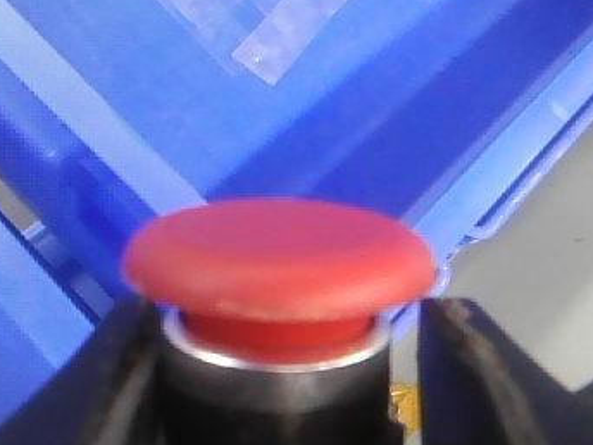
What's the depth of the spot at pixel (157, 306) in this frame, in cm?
about 10.0 cm
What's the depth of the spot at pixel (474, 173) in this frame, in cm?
about 30.7 cm
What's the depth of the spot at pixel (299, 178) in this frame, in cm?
about 47.0 cm
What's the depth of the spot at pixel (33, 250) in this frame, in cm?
about 25.4 cm
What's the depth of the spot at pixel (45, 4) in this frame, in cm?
about 45.8 cm
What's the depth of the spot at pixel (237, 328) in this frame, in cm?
about 8.7 cm
